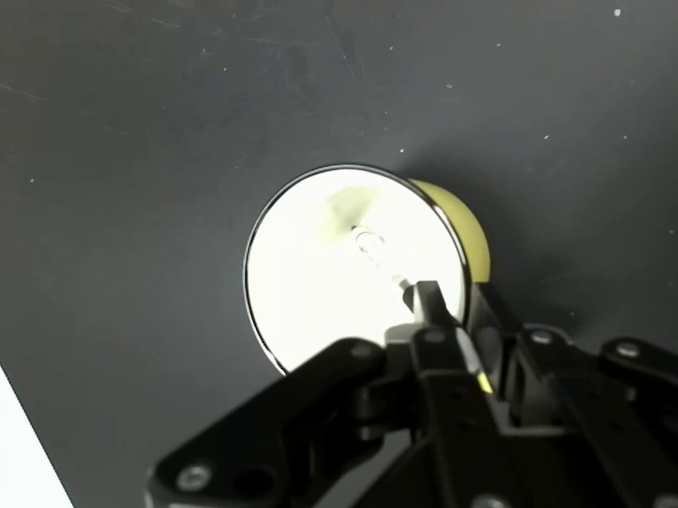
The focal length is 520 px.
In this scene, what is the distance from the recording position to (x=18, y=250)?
40.8cm

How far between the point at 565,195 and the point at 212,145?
0.205 m

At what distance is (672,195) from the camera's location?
0.736ft

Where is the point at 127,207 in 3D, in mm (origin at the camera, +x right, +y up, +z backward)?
(-142, 31, -357)

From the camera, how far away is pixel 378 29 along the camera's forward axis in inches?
10.64

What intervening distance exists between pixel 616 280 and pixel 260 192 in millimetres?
200

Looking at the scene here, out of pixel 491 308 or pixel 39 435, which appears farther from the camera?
pixel 39 435

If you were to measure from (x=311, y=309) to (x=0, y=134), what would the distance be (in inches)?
12.05

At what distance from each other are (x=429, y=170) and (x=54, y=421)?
0.357m

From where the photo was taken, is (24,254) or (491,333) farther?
(24,254)

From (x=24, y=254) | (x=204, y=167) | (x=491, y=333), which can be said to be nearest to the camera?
(x=491, y=333)

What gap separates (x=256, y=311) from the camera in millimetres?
217

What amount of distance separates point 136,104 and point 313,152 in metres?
0.131

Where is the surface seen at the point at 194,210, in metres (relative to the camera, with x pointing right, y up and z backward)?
(-0.091, 0.028, -0.335)

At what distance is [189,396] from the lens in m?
0.358

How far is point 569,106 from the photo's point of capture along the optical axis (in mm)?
238

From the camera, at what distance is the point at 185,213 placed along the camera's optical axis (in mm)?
338

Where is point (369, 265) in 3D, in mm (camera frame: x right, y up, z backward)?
(16, -6, -269)

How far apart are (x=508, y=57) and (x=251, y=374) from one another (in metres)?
0.237

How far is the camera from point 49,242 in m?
0.393

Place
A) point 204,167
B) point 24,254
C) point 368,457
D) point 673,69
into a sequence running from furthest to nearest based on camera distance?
1. point 24,254
2. point 204,167
3. point 673,69
4. point 368,457

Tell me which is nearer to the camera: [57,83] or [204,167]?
[204,167]

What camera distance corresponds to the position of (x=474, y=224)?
0.823 ft
